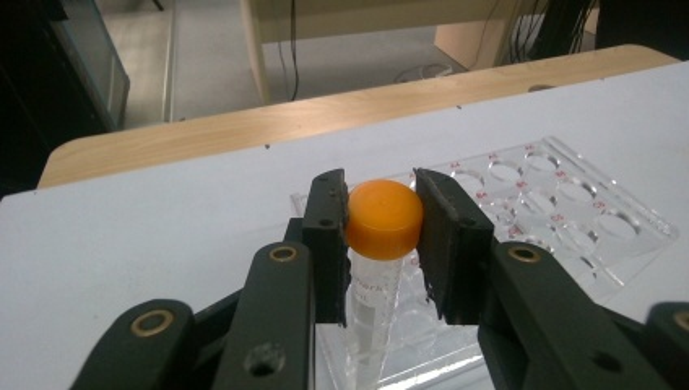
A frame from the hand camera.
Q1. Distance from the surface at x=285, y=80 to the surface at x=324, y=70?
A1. Roughly 0.30 meters in a straight line.

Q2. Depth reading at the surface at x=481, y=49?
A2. Its depth is about 1.77 meters.

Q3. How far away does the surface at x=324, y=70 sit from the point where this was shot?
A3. Roughly 1.94 meters.

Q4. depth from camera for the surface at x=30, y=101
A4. It's 0.96 meters away.

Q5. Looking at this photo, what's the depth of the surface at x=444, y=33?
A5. Roughly 2.13 meters from the viewpoint.

